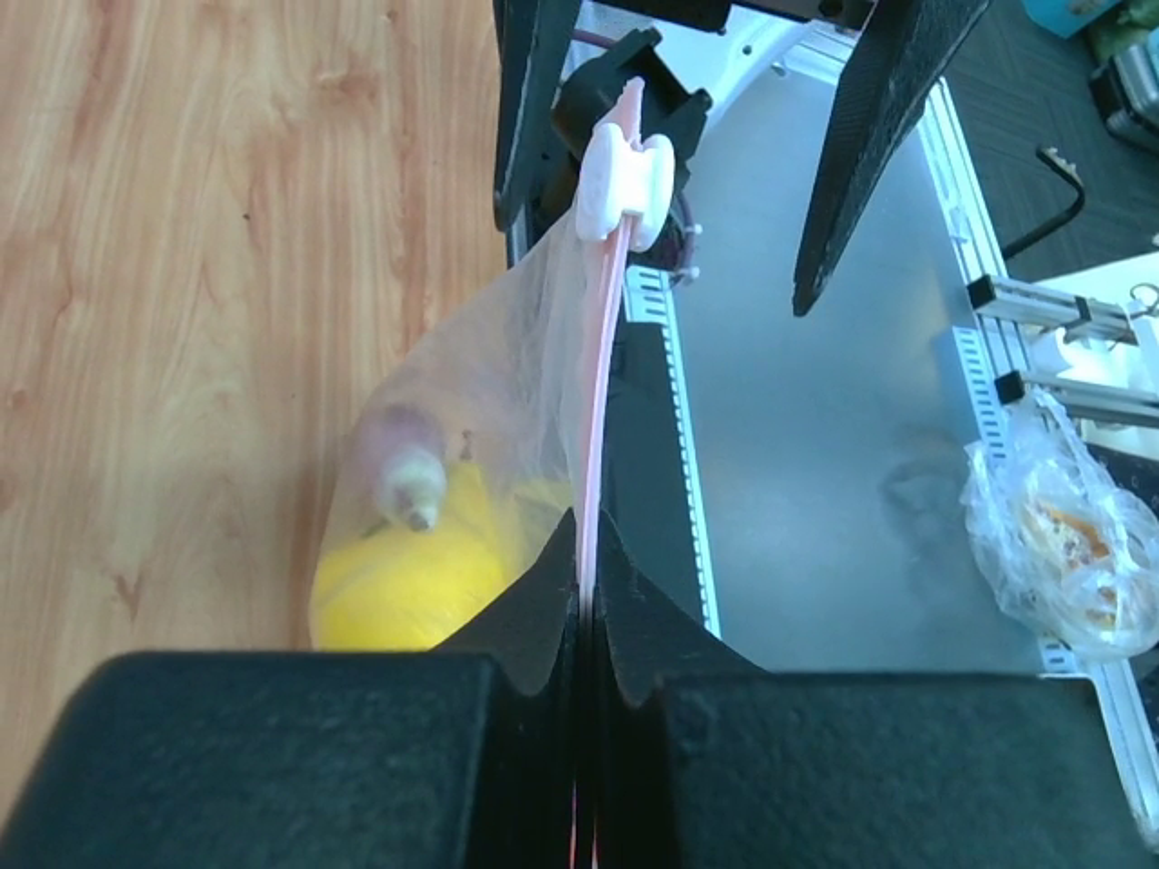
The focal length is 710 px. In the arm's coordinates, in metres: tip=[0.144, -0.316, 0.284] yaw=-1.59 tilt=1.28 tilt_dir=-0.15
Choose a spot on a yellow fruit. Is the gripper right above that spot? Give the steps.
Yellow fruit: pixel (408, 583)
Spot straight below the gripper: (387, 654)
Offset right in the picture: about -0.018 m (as if seen from straight overhead; perspective puts the point's pixel right of the landing spot)
Offset up in the picture: about 0.008 m
Picture right, in the arm's axes = (cos(yaw), sin(yaw)) = (cos(-1.59), sin(-1.59)) = (-0.019, -1.000)
Picture up, in the arm's axes = (-sin(yaw), cos(yaw)) = (1.000, -0.019)
Move = offset right * picture right + offset up * picture up = -0.018 * (-0.019, -1.000) + 0.008 * (1.000, -0.019) = (0.008, 0.018) m
Target = tip + move = (0.144, -0.316) + (0.008, 0.018) = (0.152, -0.298) m
Length of the move = sqrt(0.008^2 + 0.018^2) = 0.01970 m
Lined up (within 0.02 m)? 0.01970 < 0.02, so yes
